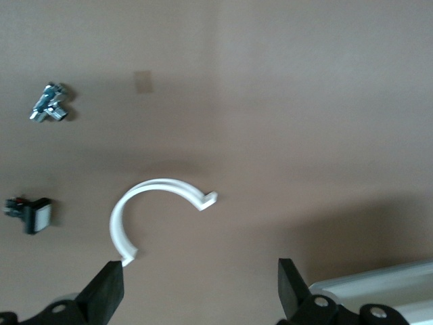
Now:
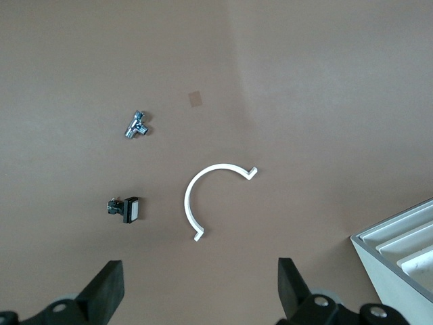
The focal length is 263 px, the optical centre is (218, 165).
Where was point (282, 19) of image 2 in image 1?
out of view
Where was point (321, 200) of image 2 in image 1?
[288, 243]
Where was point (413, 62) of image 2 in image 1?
out of view
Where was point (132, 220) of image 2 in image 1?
[38, 230]
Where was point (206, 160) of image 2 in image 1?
[149, 170]
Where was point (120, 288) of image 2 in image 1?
on the gripper
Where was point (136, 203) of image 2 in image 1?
[45, 209]
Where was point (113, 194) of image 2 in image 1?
[13, 191]
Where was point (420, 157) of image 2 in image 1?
[422, 216]
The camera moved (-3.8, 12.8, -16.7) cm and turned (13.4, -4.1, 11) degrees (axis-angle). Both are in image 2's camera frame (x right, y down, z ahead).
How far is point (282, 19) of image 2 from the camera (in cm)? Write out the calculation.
Match in image 1: out of view, so can't triangulate
Depth: about 52.3 cm
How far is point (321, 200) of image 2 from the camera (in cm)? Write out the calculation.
Match in image 1: (288, 243)
Lens distortion: small
Without the rotation = (288, 243) rotated by (-13.4, 4.1, -11) degrees = (339, 300)
Disparity in y = 300 - 200 = 100 px
Pixels from centre = 300 - 165 = 135 px
Depth = (focal length * move down - pixels from centre * move ahead) / disparity = (263 * 12.8 - 135 * (-16.7)) / 100 = (3366.4 - (-2254.5)) / 100 = 5620.9 / 100 = 56.2 cm
